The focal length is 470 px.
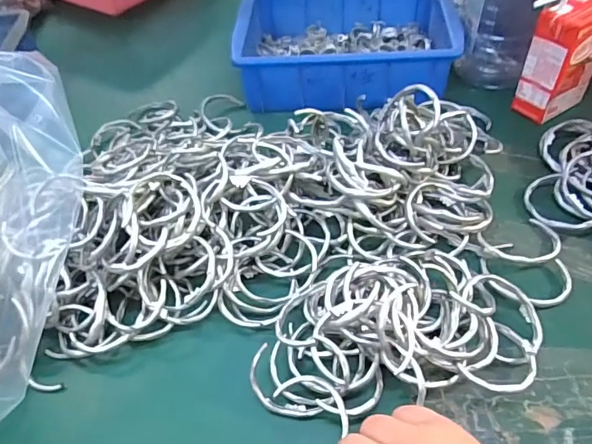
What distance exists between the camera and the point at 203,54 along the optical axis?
651mm

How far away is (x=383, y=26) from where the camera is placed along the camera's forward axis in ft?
1.960

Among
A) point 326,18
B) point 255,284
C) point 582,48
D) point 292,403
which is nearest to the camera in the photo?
point 292,403

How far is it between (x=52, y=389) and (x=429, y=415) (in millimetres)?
266

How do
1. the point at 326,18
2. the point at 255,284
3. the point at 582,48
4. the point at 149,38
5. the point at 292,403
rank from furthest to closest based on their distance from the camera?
1. the point at 149,38
2. the point at 326,18
3. the point at 582,48
4. the point at 255,284
5. the point at 292,403

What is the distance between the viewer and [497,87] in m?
0.542

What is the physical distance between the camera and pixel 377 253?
0.391 metres

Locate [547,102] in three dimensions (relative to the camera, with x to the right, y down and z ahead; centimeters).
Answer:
(25.1, -11.9, 47.4)

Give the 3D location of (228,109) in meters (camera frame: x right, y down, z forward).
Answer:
(-0.081, -0.133, 0.559)

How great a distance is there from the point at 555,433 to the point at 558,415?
0.042 ft

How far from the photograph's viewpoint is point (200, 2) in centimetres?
74.9

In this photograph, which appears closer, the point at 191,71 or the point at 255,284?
the point at 255,284

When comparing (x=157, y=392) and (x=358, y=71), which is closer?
(x=157, y=392)

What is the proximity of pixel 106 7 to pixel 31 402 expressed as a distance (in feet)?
1.887

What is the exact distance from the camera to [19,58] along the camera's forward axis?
39.4cm

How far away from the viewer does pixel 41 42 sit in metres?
0.690

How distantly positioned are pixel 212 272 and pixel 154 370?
0.285ft

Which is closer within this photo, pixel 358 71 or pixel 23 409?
pixel 23 409

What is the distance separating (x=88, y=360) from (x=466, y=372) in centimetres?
27.7

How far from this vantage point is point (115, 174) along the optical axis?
41.1 centimetres

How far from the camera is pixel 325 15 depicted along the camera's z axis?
2.003 feet

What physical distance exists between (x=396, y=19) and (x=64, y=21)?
0.505 m

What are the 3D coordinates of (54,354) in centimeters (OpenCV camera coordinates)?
(-18.8, 10.3, 35.9)
